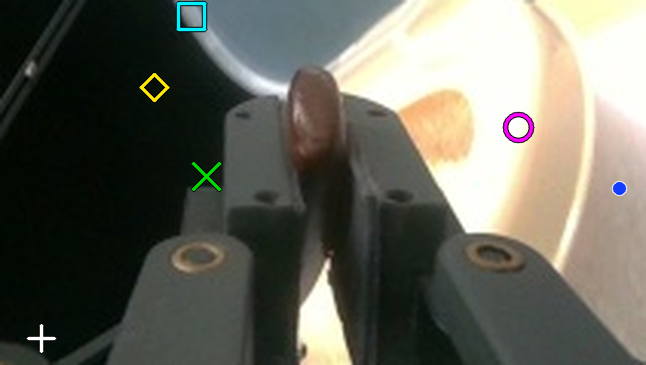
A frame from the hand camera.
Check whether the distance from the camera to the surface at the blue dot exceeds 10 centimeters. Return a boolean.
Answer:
True
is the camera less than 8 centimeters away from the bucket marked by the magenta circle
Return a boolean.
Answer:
False
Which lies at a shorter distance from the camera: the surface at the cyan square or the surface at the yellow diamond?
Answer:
The surface at the cyan square is nearer the lens.
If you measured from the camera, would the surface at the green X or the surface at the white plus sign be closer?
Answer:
The closer one is the surface at the white plus sign.
